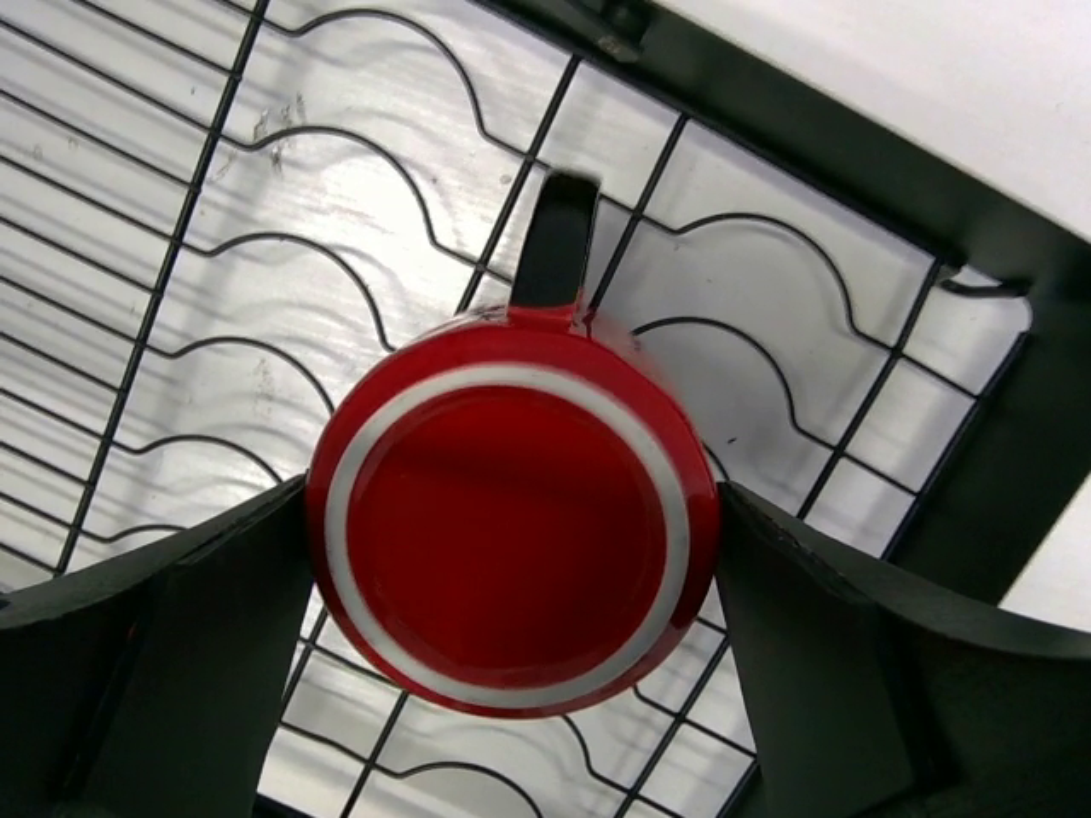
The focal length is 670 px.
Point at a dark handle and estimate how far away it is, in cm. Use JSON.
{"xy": [548, 288], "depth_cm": 12.8}
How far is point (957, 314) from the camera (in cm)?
21.6
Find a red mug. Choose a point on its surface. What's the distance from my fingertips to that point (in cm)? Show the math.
Where the fingertips would meet: pixel (516, 492), depth ~ 14.9 cm
Red mug: pixel (513, 510), depth ~ 12.4 cm
Forward = object depth - fingertip depth = 12.4 - 14.9 = -2.5 cm
Right of the fingertips ~ 0.1 cm
Down from the fingertips ~ 0.0 cm
Straight-line distance = sqrt(forward**2 + right**2 + down**2) = sqrt((-2.5)**2 + 0.1**2 + 0.0**2) = 2.5 cm
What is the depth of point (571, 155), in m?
0.20
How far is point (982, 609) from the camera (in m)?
0.08
